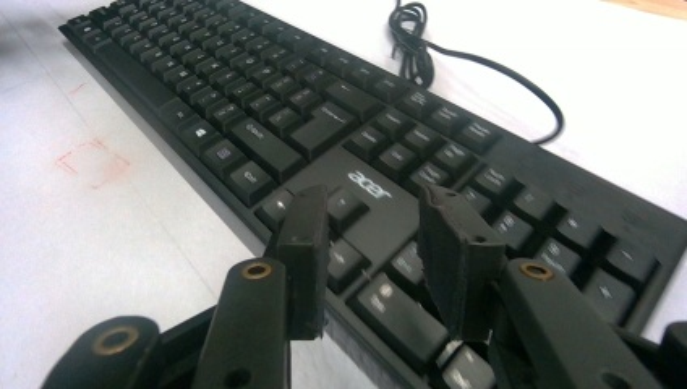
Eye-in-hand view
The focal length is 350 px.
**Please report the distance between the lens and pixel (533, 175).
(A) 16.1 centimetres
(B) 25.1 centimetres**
(A) 16.1 centimetres

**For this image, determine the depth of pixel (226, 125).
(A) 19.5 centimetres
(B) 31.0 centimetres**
(A) 19.5 centimetres

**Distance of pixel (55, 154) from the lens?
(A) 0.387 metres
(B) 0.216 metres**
(B) 0.216 metres

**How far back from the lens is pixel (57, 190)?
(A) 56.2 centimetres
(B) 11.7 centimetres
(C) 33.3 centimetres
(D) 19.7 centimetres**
(D) 19.7 centimetres

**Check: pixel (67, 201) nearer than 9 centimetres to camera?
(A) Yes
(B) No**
(B) No

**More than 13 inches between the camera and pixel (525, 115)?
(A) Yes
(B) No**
(B) No

